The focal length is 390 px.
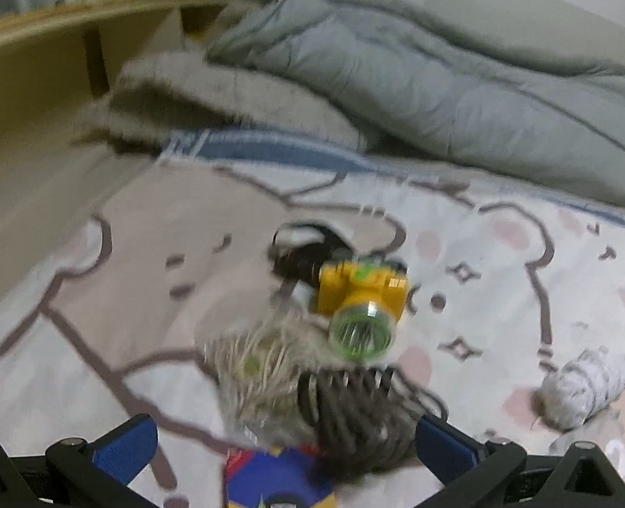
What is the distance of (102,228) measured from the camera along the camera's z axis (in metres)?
0.372

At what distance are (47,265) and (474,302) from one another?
1.335 ft

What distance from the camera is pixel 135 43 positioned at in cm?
82.0

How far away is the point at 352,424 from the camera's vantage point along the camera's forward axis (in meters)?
0.183

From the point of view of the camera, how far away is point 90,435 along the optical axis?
0.201 m

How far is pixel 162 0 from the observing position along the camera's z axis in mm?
697

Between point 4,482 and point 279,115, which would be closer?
point 4,482

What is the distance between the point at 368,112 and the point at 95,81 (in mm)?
736

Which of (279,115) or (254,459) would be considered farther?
(279,115)

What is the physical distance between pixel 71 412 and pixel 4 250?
1.006 feet

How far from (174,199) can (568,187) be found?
2.065 feet

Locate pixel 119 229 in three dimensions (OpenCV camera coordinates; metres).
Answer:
(-0.206, -0.033, 0.389)

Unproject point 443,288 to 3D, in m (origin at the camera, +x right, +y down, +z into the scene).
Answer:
(0.124, 0.029, 0.357)

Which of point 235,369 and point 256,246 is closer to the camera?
point 235,369

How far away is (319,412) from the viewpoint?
193 millimetres

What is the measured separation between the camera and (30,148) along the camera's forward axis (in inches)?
26.72

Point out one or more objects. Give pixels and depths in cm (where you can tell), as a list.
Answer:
- yellow headlamp (363, 295): 29.9 cm
- bed (25, 311): 27.2 cm
- coiled cable (356, 416)

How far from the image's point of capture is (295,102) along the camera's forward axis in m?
0.574
